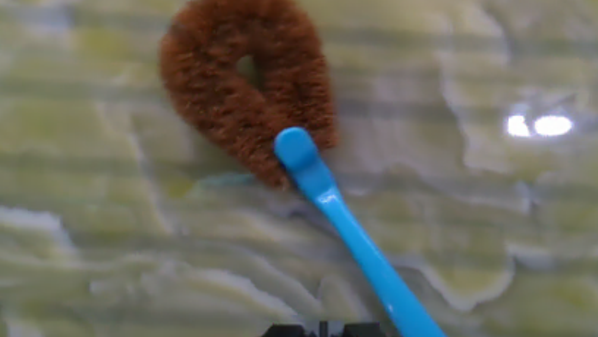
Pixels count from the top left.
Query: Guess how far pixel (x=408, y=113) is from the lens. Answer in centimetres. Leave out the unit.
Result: 36.2
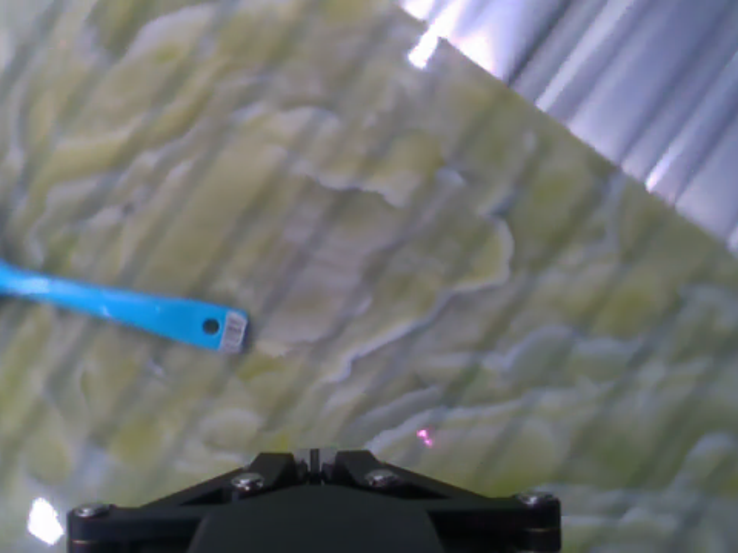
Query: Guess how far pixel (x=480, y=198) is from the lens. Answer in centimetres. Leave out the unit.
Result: 41.5
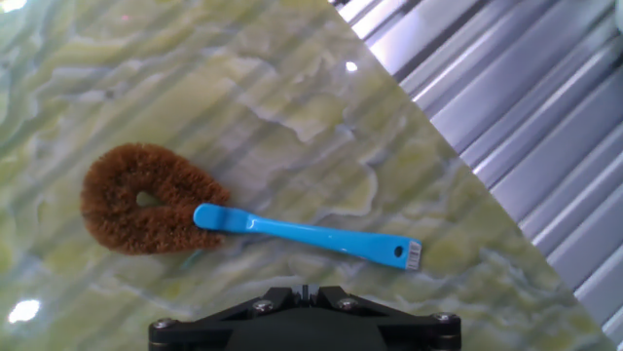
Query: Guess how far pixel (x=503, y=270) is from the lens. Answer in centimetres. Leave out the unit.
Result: 37.6
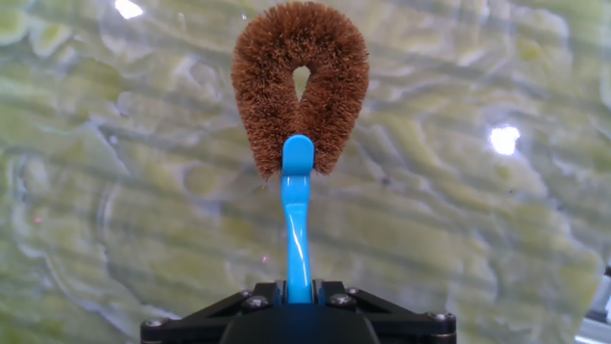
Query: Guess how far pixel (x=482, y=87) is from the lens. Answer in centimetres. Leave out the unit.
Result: 33.5
